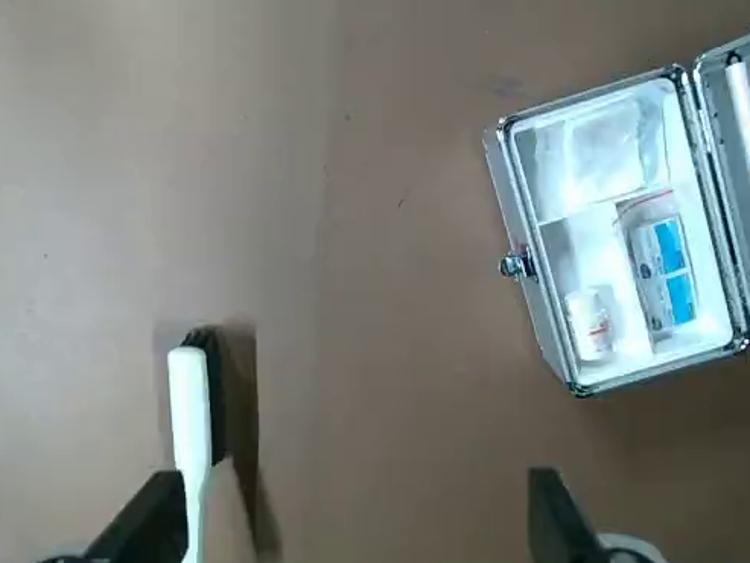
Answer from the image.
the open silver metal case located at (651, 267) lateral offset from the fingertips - 23 cm to the right
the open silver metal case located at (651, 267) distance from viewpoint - 51 cm
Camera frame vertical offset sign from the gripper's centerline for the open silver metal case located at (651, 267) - up
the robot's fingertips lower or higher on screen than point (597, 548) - higher
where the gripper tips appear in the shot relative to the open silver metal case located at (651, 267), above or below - below
